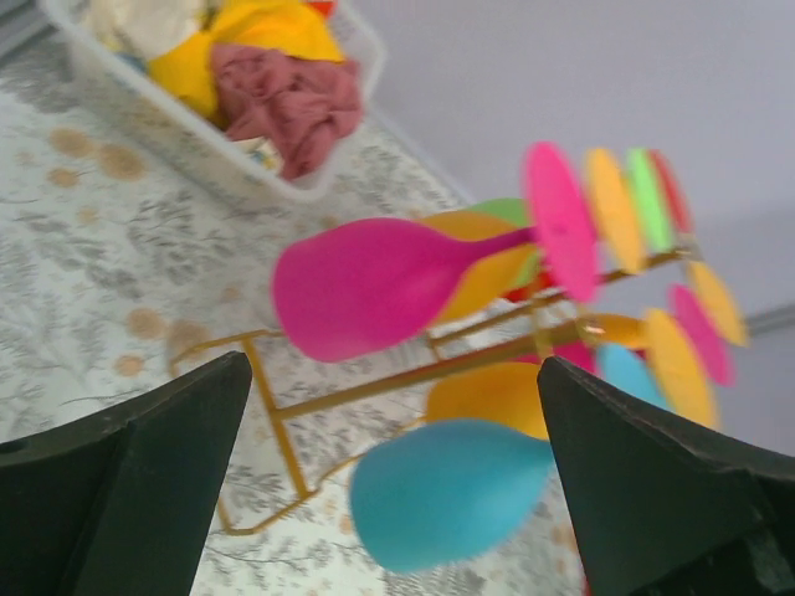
<question>In image coordinates, is the red cloth seen at <302, 104> located right or left of the floral cloth seen at <128, 267>?
A) left
B) right</question>
<answer>B) right</answer>
<question>To get to the red cloth seen at <302, 104>, what vertical direction in the photo does the floral cloth seen at <128, 267> need to move in?
A) down
B) up</question>
<answer>B) up</answer>
